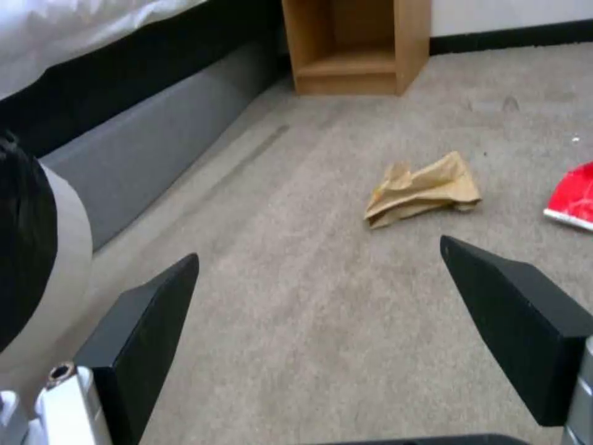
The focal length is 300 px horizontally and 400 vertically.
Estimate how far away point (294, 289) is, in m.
0.483
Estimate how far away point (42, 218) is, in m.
0.280
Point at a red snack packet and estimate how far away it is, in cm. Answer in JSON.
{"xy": [571, 201], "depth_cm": 44.1}
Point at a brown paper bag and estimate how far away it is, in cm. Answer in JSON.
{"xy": [406, 193], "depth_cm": 52.0}
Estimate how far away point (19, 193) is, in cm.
26.4
